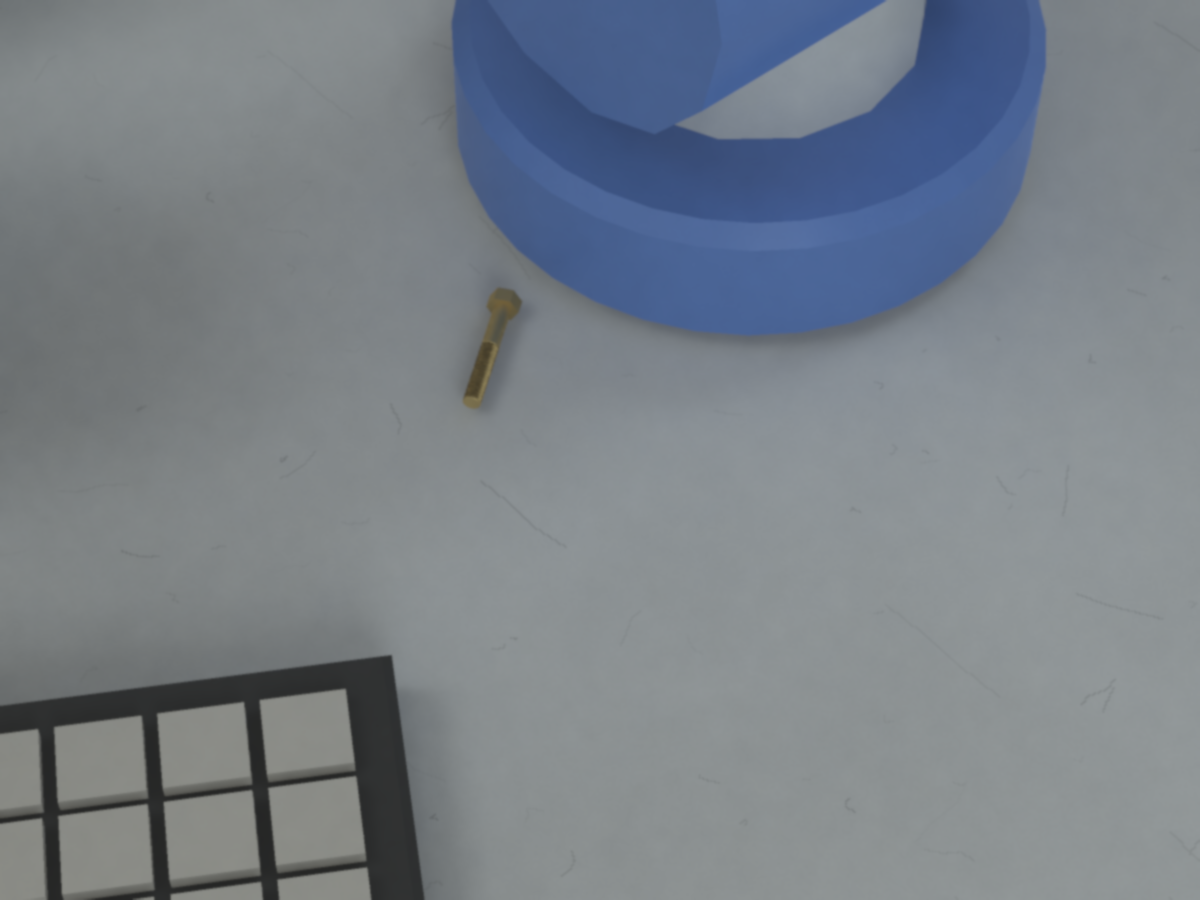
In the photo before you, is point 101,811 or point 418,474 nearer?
point 101,811

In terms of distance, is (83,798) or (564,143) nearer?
(83,798)

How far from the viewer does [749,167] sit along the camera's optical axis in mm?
580

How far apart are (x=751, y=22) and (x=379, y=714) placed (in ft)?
0.478

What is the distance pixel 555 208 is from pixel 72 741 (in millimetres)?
151

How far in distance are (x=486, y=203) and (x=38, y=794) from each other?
17.2 cm

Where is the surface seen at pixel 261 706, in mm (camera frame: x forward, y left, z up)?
(522, 63, -48)

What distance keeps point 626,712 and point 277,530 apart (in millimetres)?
82

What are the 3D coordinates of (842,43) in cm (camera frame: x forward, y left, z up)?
(56.8, -4.9, 8.2)

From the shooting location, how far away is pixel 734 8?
512 millimetres

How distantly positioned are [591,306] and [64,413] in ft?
0.372

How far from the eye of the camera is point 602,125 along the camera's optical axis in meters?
0.587

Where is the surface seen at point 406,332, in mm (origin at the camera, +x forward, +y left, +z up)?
(598, 41, 25)

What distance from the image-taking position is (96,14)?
0.656 meters

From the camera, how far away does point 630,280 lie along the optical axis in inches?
23.12

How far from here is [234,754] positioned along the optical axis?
0.516 metres

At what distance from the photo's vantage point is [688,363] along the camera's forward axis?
0.593 m

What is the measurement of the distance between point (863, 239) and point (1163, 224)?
83mm

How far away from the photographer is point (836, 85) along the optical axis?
22.74 inches

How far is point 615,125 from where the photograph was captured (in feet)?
1.926

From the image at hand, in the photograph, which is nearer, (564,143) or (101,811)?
(101,811)
